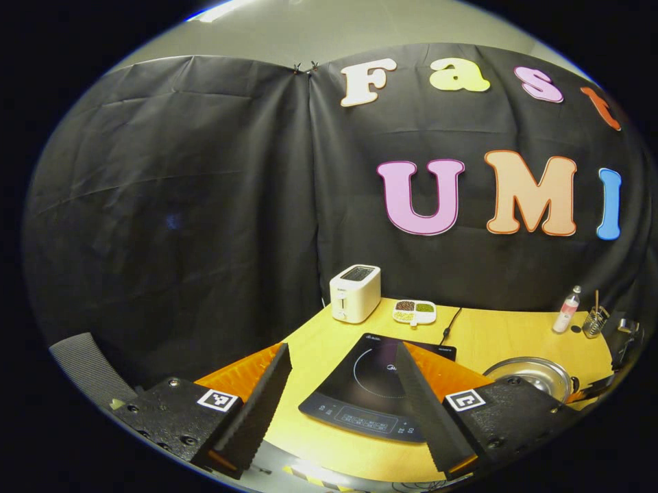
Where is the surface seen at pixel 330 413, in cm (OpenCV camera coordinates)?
(-0.6, 34.6, 29.2)

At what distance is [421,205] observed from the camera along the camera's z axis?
0.68 metres

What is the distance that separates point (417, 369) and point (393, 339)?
1.556ft

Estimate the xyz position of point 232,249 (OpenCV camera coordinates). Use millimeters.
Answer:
(-307, 10, 653)

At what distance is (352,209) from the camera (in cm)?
82.7

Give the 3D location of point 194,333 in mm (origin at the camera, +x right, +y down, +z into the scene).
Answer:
(-425, 301, 540)

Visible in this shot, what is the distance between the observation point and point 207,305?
0.58m

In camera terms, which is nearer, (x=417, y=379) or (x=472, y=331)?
(x=417, y=379)

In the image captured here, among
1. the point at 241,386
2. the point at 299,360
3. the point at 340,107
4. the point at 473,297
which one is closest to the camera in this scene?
the point at 241,386

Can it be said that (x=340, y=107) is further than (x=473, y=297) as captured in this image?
Yes

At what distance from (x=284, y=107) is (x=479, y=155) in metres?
0.77

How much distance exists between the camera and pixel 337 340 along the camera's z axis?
586 millimetres

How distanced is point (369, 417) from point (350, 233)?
0.70 metres

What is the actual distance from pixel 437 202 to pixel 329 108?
2.184 ft

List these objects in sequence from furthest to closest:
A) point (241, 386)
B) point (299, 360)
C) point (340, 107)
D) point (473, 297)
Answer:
1. point (340, 107)
2. point (473, 297)
3. point (299, 360)
4. point (241, 386)

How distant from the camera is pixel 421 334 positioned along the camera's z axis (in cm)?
55.8

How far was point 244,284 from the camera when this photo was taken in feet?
2.25

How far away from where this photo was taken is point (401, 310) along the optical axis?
0.70 metres

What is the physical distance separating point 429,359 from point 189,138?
75.6 cm

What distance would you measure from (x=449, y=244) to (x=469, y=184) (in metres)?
0.24

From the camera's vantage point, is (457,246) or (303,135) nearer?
(457,246)

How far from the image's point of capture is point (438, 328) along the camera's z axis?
569 millimetres

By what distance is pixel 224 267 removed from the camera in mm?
634
